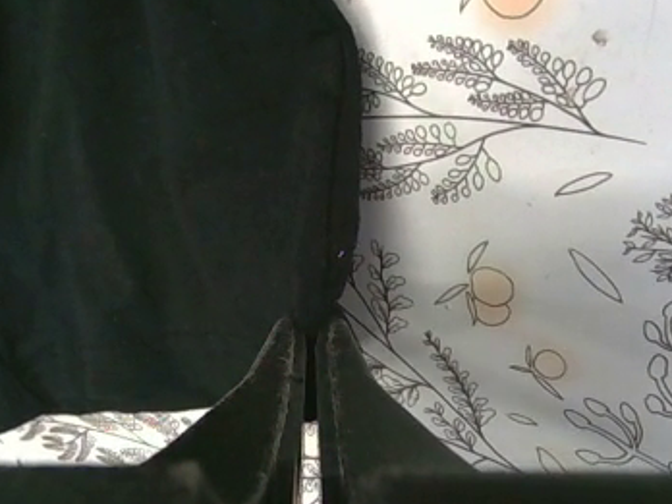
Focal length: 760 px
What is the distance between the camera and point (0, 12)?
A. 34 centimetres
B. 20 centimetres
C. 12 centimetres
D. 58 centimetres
B
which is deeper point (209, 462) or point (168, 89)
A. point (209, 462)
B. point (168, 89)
B
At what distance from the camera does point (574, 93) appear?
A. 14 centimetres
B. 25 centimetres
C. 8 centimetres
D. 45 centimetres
A
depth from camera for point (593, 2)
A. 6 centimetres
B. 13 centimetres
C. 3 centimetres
B
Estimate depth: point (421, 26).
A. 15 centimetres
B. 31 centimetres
A
